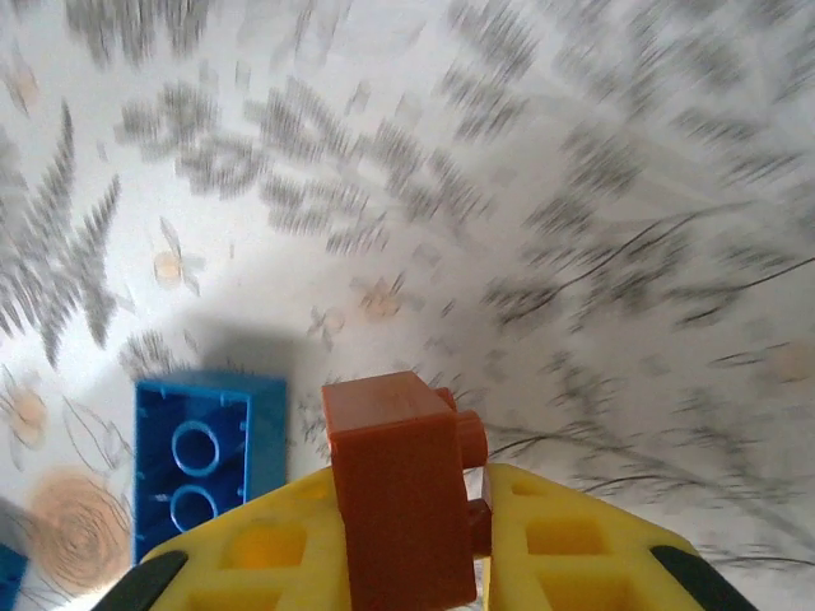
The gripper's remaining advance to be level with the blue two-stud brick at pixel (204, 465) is 2.4 cm.
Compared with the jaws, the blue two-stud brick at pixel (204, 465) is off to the left.
